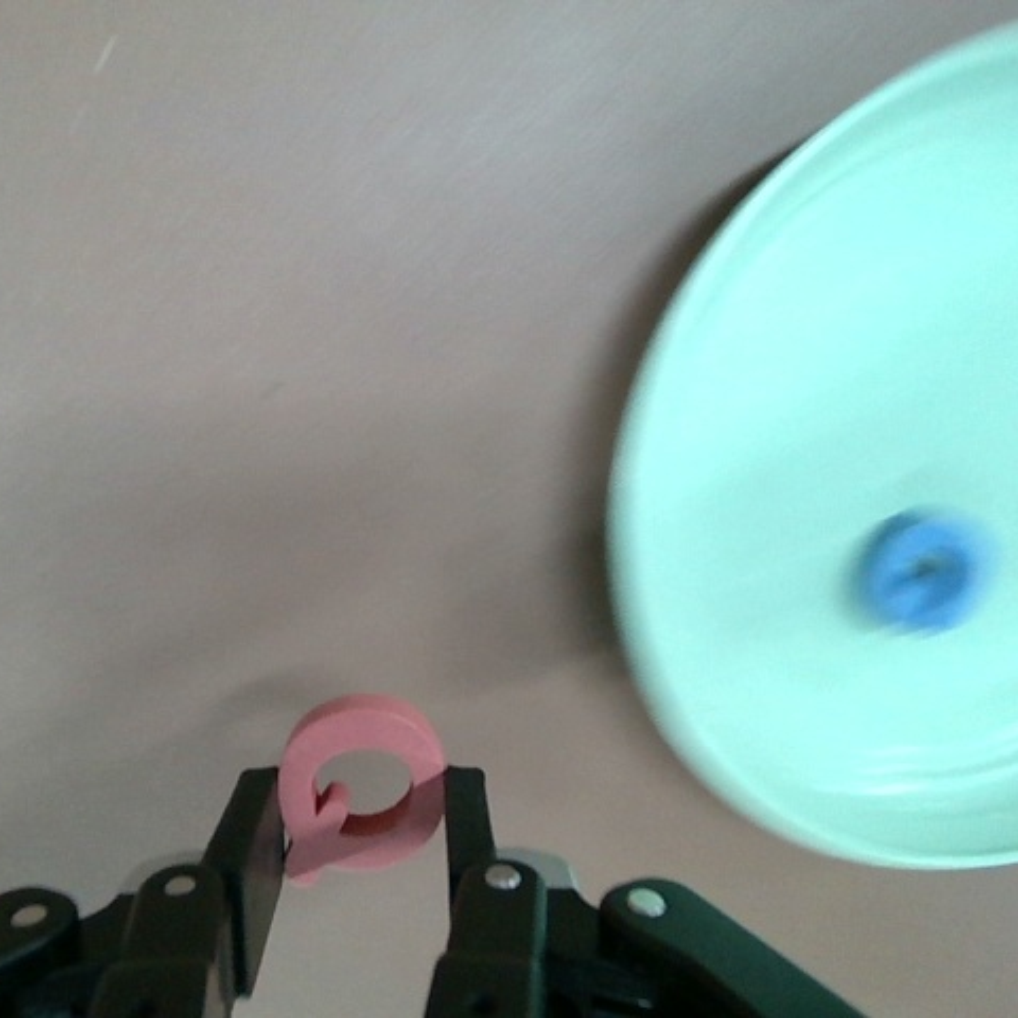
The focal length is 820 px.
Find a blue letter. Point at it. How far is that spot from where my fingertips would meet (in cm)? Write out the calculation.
Where the fingertips would meet: pixel (360, 811), depth ≈ 16.4 cm
Blue letter: pixel (919, 573), depth ≈ 21.0 cm
Ahead = object depth - fingertip depth = 21.0 - 16.4 = 4.6 cm
Right of the fingertips ≈ 14.1 cm
Down from the fingertips ≈ -4.4 cm
Straight-line distance = sqrt(ahead^2 + right^2 + down^2) = sqrt(4.6^2 + 14.1^2 + (-4.4)^2) = 15.5 cm
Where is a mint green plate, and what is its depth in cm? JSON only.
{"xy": [792, 488], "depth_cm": 20.8}
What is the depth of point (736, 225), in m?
0.167
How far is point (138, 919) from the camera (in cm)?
10.8
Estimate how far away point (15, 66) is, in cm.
17.7
